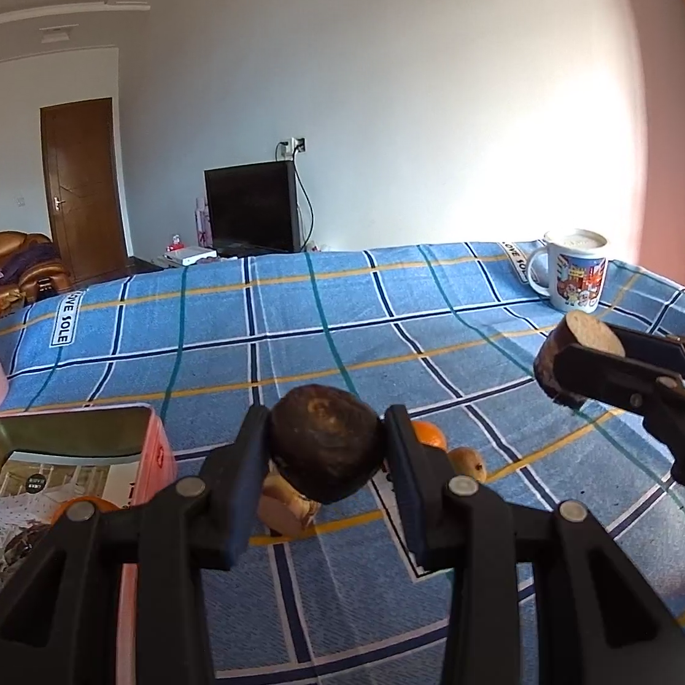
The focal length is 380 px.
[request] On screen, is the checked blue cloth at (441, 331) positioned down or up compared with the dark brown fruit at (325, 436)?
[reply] up
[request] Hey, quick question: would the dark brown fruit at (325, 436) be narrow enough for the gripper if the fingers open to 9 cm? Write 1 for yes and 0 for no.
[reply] 1
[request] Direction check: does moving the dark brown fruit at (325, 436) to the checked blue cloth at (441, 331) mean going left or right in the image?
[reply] right
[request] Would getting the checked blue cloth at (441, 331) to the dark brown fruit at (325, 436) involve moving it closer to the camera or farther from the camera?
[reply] closer
